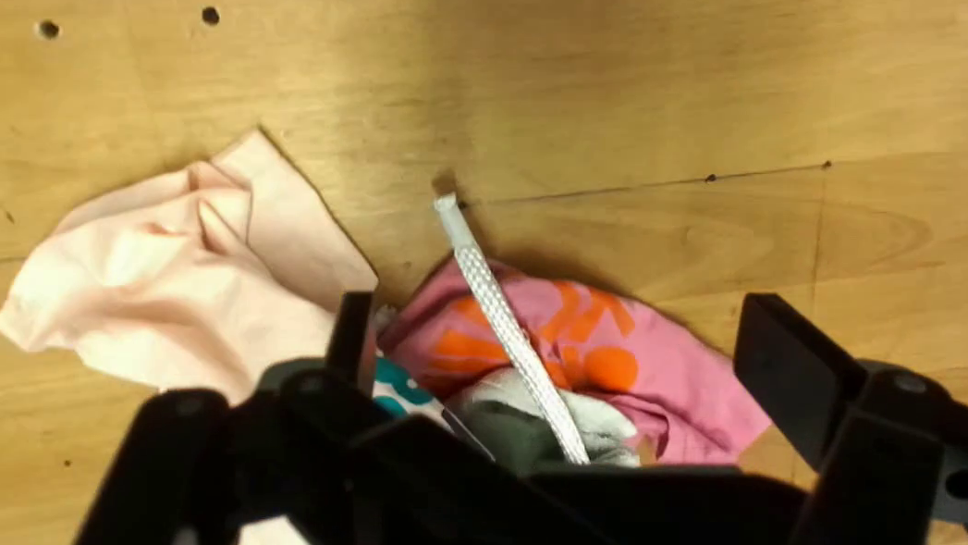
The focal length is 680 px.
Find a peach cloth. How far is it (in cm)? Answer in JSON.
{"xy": [183, 281], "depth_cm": 35.2}
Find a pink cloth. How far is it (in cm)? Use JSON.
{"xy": [618, 353], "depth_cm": 39.7}
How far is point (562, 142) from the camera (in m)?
0.375
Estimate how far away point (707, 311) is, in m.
0.416
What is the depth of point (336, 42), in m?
0.349
